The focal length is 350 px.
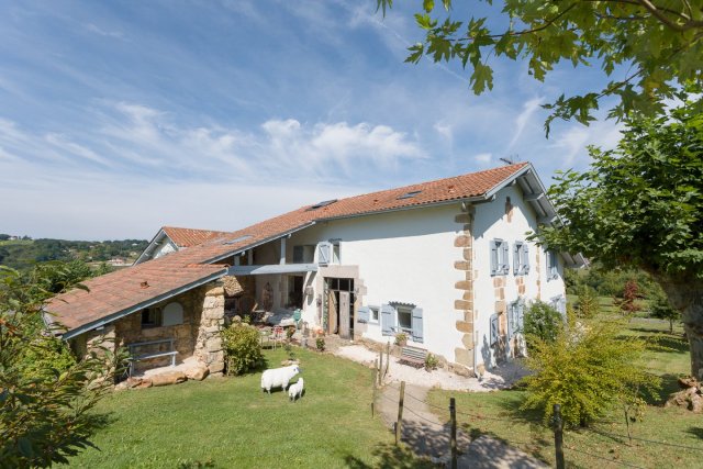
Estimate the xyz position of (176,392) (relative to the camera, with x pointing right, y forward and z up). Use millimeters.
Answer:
(-4434, 8805, -4003)

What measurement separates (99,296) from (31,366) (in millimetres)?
8572

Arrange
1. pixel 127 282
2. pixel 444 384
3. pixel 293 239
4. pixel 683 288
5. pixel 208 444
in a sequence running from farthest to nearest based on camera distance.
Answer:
pixel 293 239
pixel 127 282
pixel 444 384
pixel 683 288
pixel 208 444

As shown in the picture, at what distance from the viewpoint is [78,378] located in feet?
7.91

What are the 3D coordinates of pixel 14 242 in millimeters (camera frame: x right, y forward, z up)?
(-57665, 59594, -1317)

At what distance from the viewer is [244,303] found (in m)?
19.6

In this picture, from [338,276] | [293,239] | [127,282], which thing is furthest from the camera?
[293,239]

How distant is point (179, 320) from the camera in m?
11.1

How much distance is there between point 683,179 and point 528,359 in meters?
4.77

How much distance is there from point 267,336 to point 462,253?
29.3 ft

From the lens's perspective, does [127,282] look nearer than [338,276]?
Yes

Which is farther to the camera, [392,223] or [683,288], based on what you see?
[392,223]

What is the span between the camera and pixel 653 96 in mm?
2447

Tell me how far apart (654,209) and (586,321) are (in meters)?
2.62

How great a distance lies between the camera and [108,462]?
212 inches

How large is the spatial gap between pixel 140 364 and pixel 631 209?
1326 centimetres

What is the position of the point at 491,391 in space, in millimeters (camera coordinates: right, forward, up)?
(3934, 9773, -4412)

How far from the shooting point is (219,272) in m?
10.7

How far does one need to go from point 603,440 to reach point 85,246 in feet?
307

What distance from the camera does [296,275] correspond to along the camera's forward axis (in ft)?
60.4

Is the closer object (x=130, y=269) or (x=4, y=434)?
(x=4, y=434)

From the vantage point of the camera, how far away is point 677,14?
1801 mm

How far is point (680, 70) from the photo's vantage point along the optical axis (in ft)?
6.35
